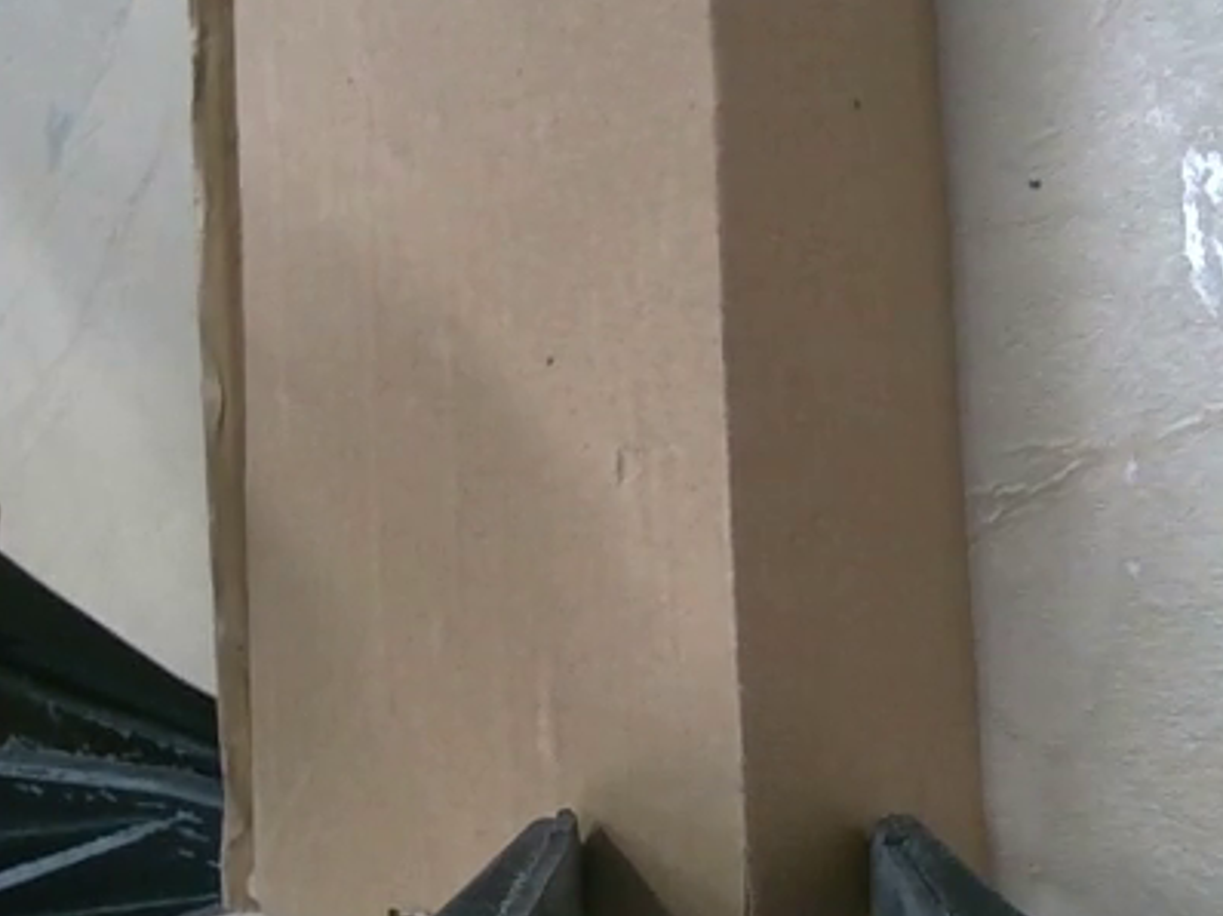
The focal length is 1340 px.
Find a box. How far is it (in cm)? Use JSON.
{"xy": [582, 342], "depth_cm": 15.0}
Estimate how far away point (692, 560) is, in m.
0.14
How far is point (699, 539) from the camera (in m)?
0.14
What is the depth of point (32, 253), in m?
0.37
